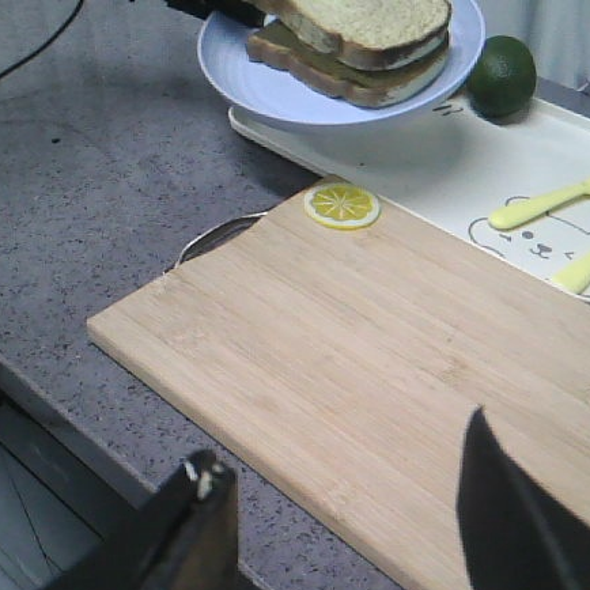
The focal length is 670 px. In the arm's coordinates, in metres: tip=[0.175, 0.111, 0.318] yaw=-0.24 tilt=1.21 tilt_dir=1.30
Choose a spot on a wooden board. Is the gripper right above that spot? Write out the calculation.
Wooden board: at (336, 354)
Where the gripper would land: below the image
Offset right in the image ~ 0.013 m
Offset up in the image ~ 0.214 m
Image right, in the arm's axes = (cos(yaw), sin(yaw)) = (cos(-0.24), sin(-0.24)) = (0.971, -0.238)
Image up, in the arm's axes = (-sin(yaw), cos(yaw)) = (0.238, 0.971)
Move = offset right * image right + offset up * image up = 0.013 * (0.971, -0.238) + 0.214 * (0.238, 0.971) = (0.064, 0.205) m
Target = tip + move = (0.175, 0.111) + (0.064, 0.205) = (0.239, 0.316) m
Length of the move = sqrt(0.064**2 + 0.205**2) = 0.215 m
Lined up (within 0.02 m)? 0.215 >= 0.02, so no
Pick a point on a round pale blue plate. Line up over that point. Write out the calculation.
Round pale blue plate: at (269, 94)
Where the gripper would land: below the image
Offset right in the image ~ -0.042 m
Offset up in the image ~ 0.430 m
Image right, in the arm's axes = (cos(yaw), sin(yaw)) = (cos(-0.24), sin(-0.24)) = (0.971, -0.238)
Image up, in the arm's axes = (-sin(yaw), cos(yaw)) = (0.238, 0.971)
Move = offset right * image right + offset up * image up = -0.042 * (0.971, -0.238) + 0.430 * (0.238, 0.971) = (0.062, 0.428) m
Target = tip + move = (0.175, 0.111) + (0.062, 0.428) = (0.237, 0.539) m
Length of the move = sqrt(0.062**2 + 0.428**2) = 0.432 m
Lined up before the move (within 0.02 m)? 0.432 >= 0.02, so no
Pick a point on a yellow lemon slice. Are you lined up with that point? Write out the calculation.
Yellow lemon slice: at (339, 204)
Where the gripper would land: below the image
Offset right in the image ~ 0.015 m
Offset up in the image ~ 0.362 m
Image right, in the arm's axes = (cos(yaw), sin(yaw)) = (cos(-0.24), sin(-0.24)) = (0.971, -0.238)
Image up, in the arm's axes = (-sin(yaw), cos(yaw)) = (0.238, 0.971)
Move = offset right * image right + offset up * image up = 0.015 * (0.971, -0.238) + 0.362 * (0.238, 0.971) = (0.101, 0.348) m
Target = tip + move = (0.175, 0.111) + (0.101, 0.348) = (0.276, 0.459) m
Length of the move = sqrt(0.101**2 + 0.348**2) = 0.362 m
Lined up (within 0.02 m)? 0.362 >= 0.02, so no
